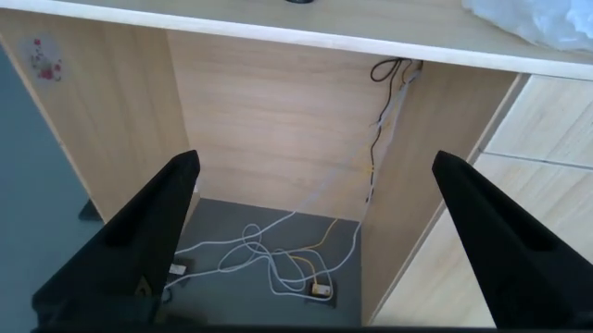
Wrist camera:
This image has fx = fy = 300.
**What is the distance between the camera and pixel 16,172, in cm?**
137.9 centimeters

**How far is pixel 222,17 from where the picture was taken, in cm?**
37.1 centimeters

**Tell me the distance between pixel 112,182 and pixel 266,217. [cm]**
63.1 centimeters

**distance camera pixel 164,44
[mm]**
849 millimeters

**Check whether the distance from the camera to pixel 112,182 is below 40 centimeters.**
Nope

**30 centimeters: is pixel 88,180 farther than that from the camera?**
Yep

